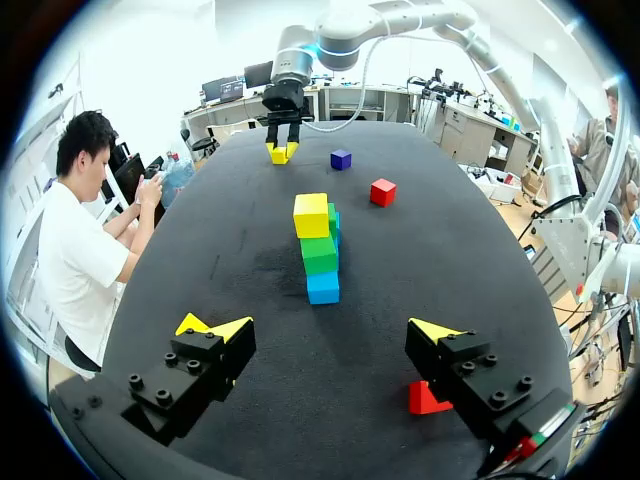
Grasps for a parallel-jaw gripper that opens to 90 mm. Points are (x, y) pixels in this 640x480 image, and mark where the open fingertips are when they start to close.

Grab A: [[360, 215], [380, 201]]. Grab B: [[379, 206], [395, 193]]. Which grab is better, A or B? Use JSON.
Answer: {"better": "B", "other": "finger_hits_object"}

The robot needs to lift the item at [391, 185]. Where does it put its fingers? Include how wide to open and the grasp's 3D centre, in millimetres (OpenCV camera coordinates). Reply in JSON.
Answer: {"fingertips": [[368, 204], [397, 191]], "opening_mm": 69, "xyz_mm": [88, -77, 331]}

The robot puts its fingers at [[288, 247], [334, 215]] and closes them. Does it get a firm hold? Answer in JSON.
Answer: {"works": true}

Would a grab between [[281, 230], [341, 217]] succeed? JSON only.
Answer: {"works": true}

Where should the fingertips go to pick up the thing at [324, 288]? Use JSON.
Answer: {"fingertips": [[276, 237], [348, 225]]}

